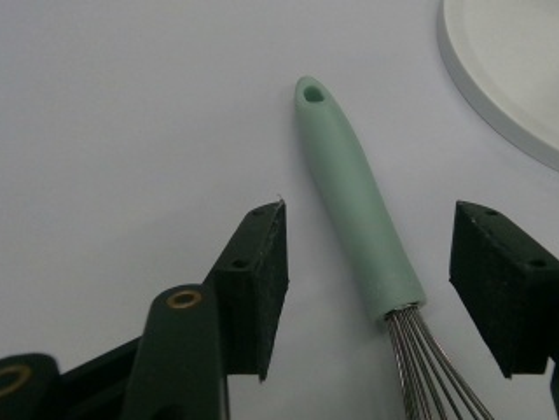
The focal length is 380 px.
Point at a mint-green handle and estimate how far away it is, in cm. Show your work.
Position in the image: (334, 153)
Endpoints: (325, 205), (375, 184)
Span in pixels = sqrt((375 - 325)**2 + (205 - 184)**2) = 54 px
True span ~ 2.3 cm
Distance = focal length * true span / span in pixels = 380 * 2.3 / 54 = 16.2 cm
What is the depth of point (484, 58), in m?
0.206
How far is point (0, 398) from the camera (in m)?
0.050
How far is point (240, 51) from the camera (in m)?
0.213
